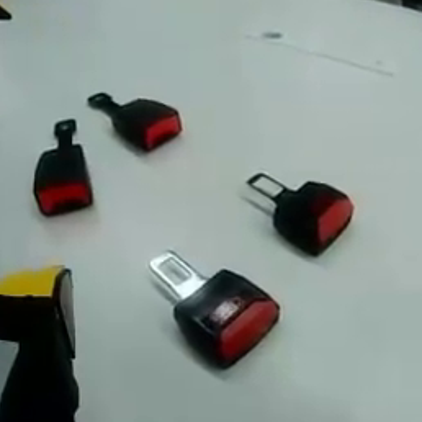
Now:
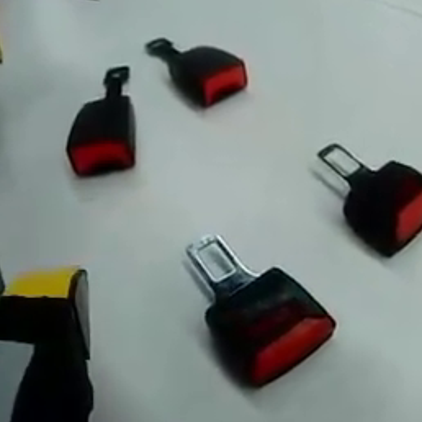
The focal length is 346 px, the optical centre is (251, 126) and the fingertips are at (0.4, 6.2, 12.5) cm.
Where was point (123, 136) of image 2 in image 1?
[81, 178]
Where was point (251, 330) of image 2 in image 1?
[213, 318]
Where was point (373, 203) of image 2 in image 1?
[297, 216]
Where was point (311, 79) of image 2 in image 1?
[236, 122]
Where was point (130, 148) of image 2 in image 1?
[88, 188]
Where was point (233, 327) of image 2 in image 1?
[198, 318]
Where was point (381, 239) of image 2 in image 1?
[308, 243]
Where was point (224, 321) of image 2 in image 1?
[190, 314]
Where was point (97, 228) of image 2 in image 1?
[67, 257]
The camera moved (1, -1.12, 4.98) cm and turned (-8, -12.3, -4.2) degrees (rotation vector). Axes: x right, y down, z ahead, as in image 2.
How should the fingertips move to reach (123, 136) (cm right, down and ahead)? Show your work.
Match in image 1: (81, 178)
Lens distortion: too large to triangulate
Estimated depth ~ 24.1 cm
Right of the camera ~ -9.4 cm
Down from the camera ~ 0.7 cm
From the fingertips = (right, down, depth) - fingertips = (-9.4, 0.7, 24.1) - (0.4, 6.2, 12.5) = (-9.8, -5.5, 11.6) cm
Between the fingers? no
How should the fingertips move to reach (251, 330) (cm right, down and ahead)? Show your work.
Match in image 1: (213, 318)
Lens distortion: large, but it mostly cancels out here
With the camera's turn undone = (213, 318) rotated by (8, 12.3, 4.2) degrees = (276, 258)
Disparity in y = 258 - 330 = -72 px
Pixels from centre = 258 - 126 = 132 px
Depth = (focal length * move down - pixels from centre * move ahead) / disparity = (346 * (-1.12) - 132 * 4.98) / (-72) = (-387.52 - 657.36) / (-72) = -1044.88 / (-72) = 14.5 cm
Right of the camera ~ 0.0 cm
Down from the camera ~ 9.8 cm
From the fingertips = (right, down, depth) - fingertips = (0.0, 9.8, 14.5) - (0.4, 6.2, 12.5) = (-0.4, 3.6, 2.0) cm
Between the fingers? no
